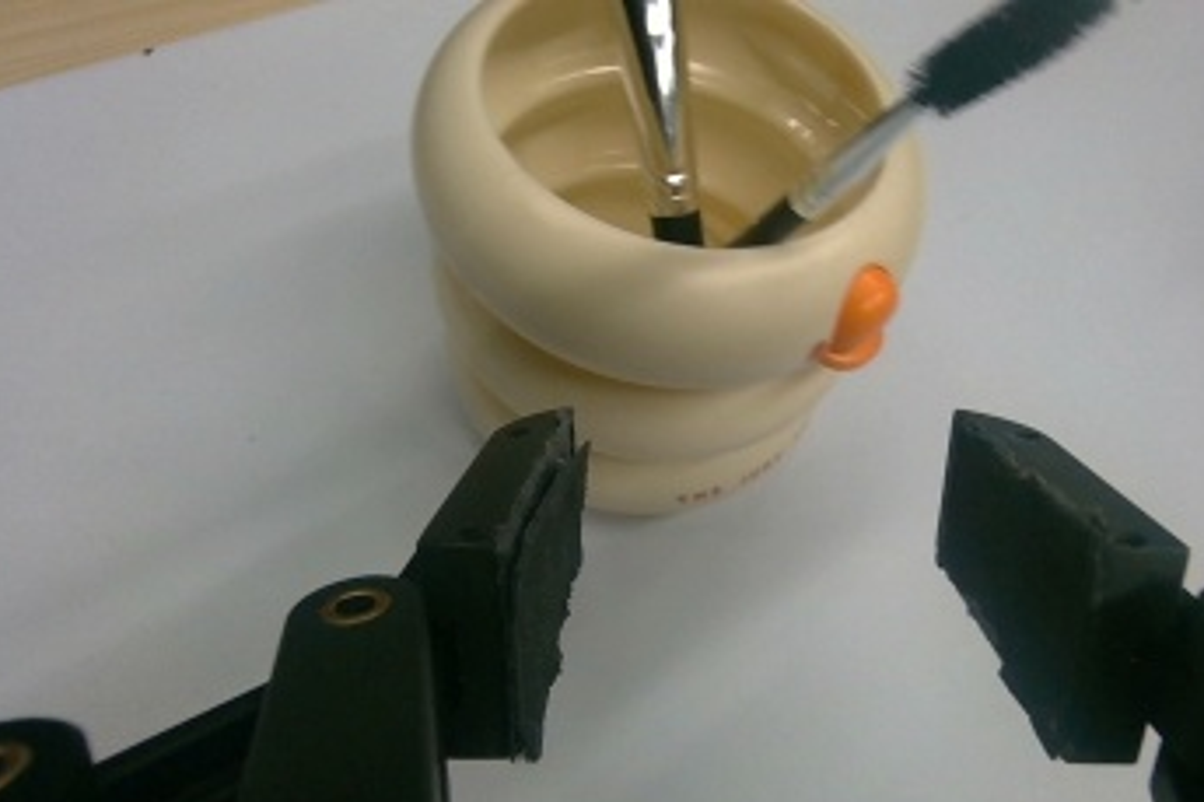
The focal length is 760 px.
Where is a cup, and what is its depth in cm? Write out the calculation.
Location: (694, 341)
Edge pixels: (442, 257), (908, 257)
Apparent size = 908 - 442 = 466 px
Real size ~ 8.5 cm
Depth = focal length * real size / apparent size = 760 * 8.5 / 466 = 13.9 cm
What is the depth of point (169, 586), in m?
0.181
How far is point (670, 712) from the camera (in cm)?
18.8
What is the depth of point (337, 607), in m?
0.068
